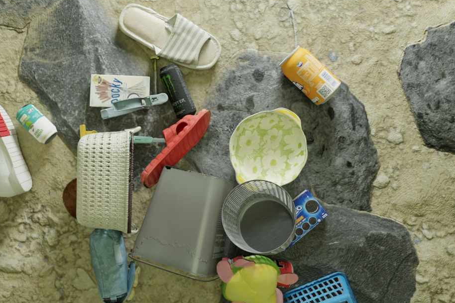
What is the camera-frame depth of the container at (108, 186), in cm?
106.9
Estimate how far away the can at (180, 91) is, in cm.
113.8
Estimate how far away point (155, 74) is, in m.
1.140
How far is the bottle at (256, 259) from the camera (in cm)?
113.0
